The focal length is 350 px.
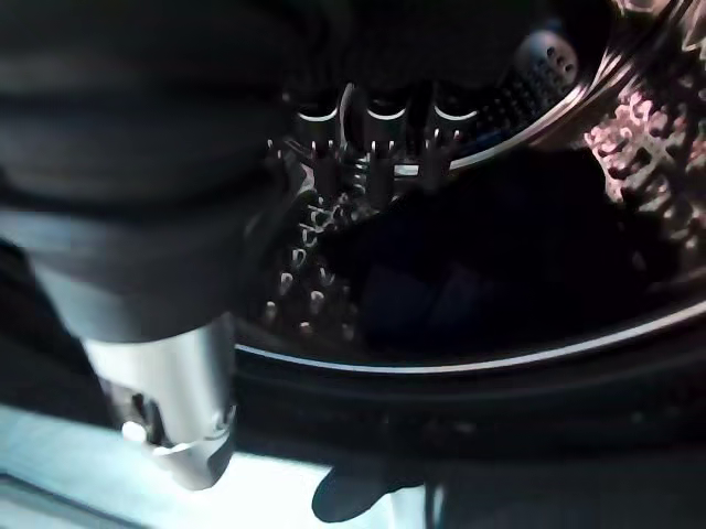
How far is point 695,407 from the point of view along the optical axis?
102mm

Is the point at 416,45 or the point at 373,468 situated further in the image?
the point at 373,468

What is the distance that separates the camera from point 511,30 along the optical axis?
6.5cm

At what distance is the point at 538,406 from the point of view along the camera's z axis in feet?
0.389

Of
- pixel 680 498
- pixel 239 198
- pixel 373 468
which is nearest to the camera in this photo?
pixel 239 198

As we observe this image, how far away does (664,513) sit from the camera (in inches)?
3.67

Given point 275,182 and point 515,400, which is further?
point 515,400

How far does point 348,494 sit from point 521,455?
6.3cm

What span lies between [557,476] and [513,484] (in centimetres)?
1.3

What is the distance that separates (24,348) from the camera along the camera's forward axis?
14.0cm

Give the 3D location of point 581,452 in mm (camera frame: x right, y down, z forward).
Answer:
(78, 54, 111)

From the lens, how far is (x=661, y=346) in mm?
106

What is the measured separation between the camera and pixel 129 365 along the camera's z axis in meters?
0.068

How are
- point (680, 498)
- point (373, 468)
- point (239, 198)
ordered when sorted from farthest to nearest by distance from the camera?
point (373, 468)
point (680, 498)
point (239, 198)

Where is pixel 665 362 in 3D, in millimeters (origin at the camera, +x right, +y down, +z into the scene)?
(101, 25, 106)

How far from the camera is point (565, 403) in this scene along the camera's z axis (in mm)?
116

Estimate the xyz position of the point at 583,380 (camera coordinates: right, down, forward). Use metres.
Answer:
(0.080, 0.033, 0.114)

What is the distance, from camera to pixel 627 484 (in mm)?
100

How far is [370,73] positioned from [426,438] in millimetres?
120

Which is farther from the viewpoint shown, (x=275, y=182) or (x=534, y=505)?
(x=534, y=505)

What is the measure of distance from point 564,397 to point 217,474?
0.360 ft
